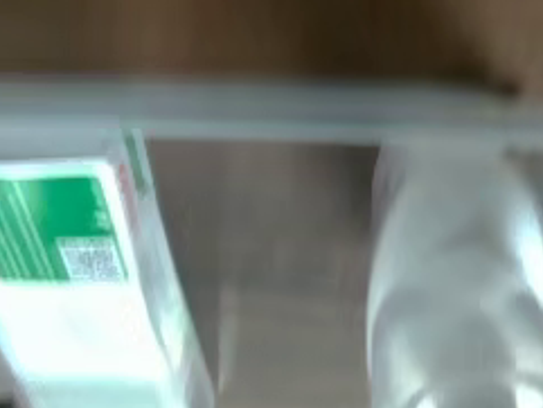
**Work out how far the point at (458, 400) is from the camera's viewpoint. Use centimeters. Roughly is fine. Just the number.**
11

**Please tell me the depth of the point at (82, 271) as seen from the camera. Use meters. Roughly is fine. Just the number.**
0.19

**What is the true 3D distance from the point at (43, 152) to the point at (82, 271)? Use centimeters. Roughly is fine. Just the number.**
3

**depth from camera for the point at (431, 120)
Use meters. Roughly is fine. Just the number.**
0.22

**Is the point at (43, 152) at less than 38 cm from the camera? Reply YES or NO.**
YES

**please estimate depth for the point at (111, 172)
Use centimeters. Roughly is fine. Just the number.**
17

